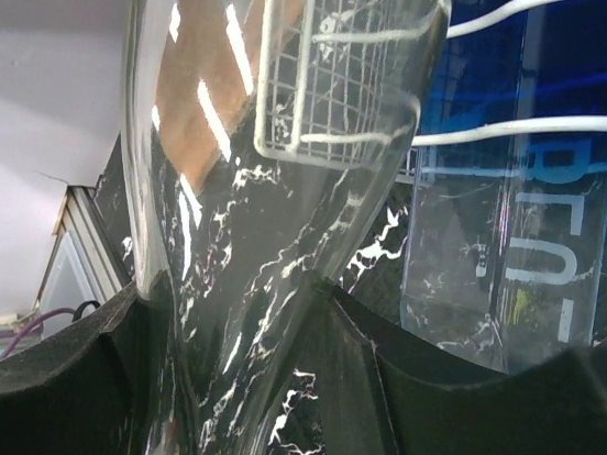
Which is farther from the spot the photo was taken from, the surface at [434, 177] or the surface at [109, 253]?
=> surface at [109, 253]
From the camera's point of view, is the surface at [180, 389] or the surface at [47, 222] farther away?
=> surface at [47, 222]
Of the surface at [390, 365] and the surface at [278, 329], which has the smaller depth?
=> surface at [390, 365]
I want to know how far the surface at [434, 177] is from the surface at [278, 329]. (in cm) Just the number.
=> 19.7
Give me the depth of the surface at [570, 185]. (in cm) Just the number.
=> 23.6
